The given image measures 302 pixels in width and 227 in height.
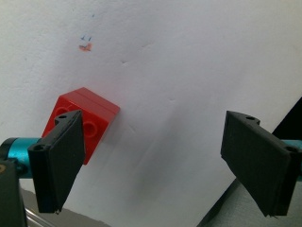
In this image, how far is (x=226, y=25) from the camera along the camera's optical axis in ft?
0.435

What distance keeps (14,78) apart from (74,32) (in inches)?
2.30

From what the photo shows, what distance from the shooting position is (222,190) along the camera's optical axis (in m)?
0.158

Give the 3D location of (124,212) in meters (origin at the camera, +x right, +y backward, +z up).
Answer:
(-0.021, -0.166, -0.081)

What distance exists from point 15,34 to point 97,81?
0.224 feet

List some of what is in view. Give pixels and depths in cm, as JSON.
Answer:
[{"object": "red toy brick", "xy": [97, 117], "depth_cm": 11.0}]

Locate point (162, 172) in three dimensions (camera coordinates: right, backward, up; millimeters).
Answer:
(9, -157, -45)

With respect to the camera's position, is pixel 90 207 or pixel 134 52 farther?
pixel 90 207

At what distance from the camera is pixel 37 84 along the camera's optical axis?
145 millimetres

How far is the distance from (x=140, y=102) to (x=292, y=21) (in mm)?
105

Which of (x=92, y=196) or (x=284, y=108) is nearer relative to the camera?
(x=284, y=108)

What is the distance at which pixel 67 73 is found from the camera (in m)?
0.142

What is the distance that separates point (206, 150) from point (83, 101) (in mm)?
93

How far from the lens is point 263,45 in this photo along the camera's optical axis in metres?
0.135

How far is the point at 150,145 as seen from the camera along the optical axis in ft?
0.500

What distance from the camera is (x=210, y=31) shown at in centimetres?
13.4

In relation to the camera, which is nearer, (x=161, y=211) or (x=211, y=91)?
(x=211, y=91)

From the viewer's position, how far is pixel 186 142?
151mm
